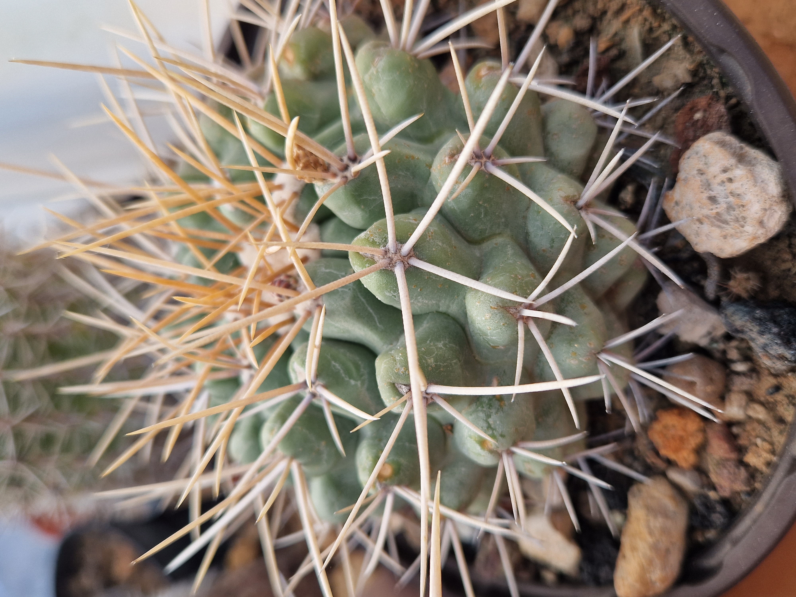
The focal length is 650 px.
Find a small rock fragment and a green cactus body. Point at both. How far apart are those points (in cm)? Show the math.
Small rock fragment: pixel (727, 196), depth ≈ 10.6 cm
Green cactus body: pixel (438, 304), depth ≈ 10.4 cm
Offset across the image ≈ 5.0 cm
Depth offset = 10.6 - 10.4 = 0.2 cm
Straight-line distance = √(offset across the image² + depth offset²) = √(5.0² + 0.2²) = 5.0 cm
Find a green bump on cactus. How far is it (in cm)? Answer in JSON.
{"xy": [500, 310], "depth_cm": 9.5}
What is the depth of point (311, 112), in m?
0.124
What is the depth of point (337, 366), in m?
0.111
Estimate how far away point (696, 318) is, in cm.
12.1
